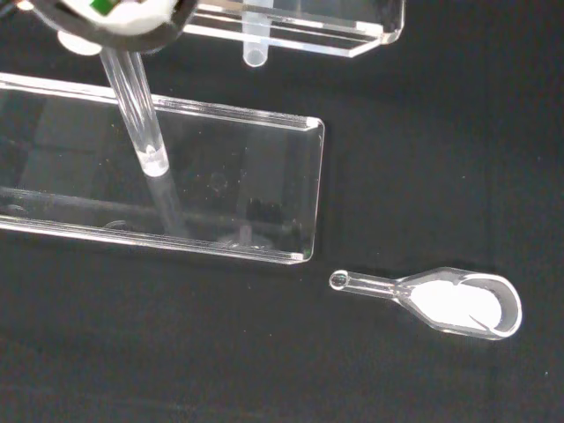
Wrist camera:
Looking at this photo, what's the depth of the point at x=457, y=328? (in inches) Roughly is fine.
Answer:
12
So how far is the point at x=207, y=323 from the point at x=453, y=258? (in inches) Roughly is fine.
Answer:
6
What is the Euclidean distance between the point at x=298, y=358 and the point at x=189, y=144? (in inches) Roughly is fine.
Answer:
6
